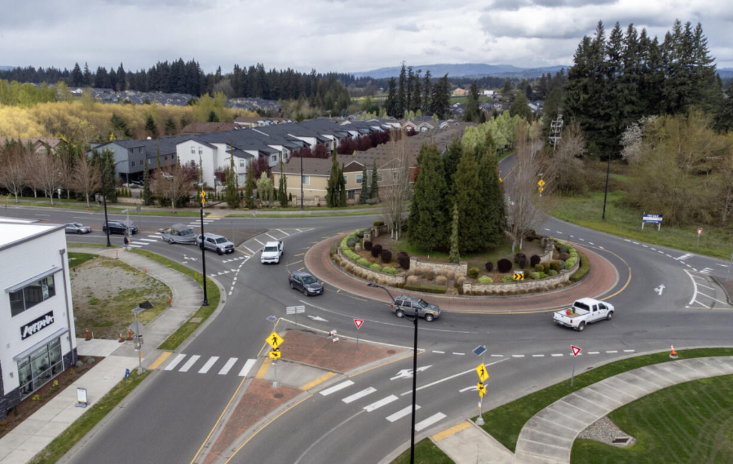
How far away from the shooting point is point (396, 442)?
19812 mm

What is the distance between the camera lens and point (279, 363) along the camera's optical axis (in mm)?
26266

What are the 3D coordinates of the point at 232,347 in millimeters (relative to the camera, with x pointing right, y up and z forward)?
(-7538, -6514, 27969)

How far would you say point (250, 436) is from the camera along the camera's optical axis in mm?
19969

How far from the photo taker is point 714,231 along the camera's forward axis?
56.8 meters

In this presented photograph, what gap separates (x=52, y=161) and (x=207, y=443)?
66.6m

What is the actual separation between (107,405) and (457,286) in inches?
925

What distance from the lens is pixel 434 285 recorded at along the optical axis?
36969mm

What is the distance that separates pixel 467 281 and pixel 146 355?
21.5 metres

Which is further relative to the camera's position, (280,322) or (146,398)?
(280,322)

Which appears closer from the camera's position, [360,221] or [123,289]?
[123,289]

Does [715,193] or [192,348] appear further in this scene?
[715,193]

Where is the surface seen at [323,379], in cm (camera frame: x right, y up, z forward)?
(-214, -729, 2458)

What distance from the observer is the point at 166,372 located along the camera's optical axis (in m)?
25.1

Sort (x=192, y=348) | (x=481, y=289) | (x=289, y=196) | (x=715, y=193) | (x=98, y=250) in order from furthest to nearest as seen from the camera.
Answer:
(x=289, y=196)
(x=715, y=193)
(x=98, y=250)
(x=481, y=289)
(x=192, y=348)

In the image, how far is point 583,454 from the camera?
1906 cm

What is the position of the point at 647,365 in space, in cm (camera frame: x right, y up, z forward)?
(1497, -709, 2650)

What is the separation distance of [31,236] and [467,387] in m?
21.6

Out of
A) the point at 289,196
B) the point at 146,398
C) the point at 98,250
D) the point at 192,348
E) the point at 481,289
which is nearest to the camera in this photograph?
the point at 146,398

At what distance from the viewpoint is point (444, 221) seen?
41.4 metres

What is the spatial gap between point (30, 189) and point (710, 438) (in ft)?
289

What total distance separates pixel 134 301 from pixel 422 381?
21708 mm

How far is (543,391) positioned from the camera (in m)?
23.7
